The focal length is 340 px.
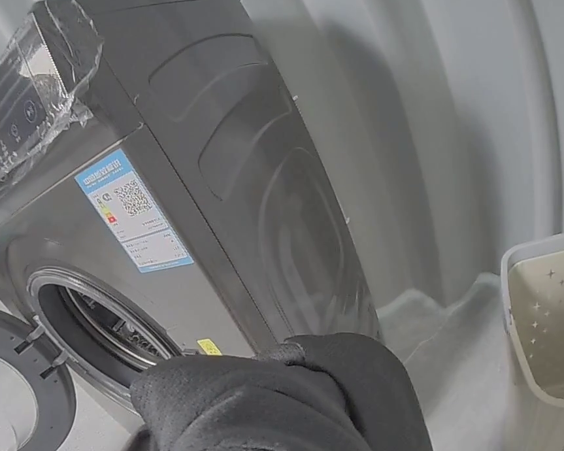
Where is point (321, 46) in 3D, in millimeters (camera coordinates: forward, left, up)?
(677, -97, 364)

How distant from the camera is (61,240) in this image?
31.2 centimetres

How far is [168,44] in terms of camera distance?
0.953 feet

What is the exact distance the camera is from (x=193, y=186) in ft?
0.907

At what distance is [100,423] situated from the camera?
90.1 cm

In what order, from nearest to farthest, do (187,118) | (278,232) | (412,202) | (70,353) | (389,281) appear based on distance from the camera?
1. (187,118)
2. (278,232)
3. (70,353)
4. (412,202)
5. (389,281)

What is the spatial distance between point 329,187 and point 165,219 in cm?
40.3

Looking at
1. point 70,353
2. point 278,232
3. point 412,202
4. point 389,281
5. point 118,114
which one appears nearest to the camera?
point 118,114

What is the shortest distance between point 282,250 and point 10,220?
1.092 feet

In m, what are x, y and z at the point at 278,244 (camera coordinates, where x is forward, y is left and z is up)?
(0.387, 0.003, -0.021)

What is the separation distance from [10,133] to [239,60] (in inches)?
11.54

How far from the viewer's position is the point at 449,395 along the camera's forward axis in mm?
674

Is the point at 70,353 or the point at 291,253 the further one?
the point at 70,353

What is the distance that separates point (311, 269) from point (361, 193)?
15.39 inches

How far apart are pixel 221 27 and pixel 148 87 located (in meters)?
0.205

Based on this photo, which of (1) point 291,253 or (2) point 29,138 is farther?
(1) point 291,253

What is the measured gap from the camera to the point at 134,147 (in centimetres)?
22.8

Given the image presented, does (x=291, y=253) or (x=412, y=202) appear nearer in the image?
(x=291, y=253)

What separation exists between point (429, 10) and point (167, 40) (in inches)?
22.28

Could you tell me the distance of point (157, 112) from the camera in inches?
10.06

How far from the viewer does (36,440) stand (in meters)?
0.517

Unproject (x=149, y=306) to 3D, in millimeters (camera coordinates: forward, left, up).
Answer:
(334, 136, -86)

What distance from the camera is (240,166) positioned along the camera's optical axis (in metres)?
0.351
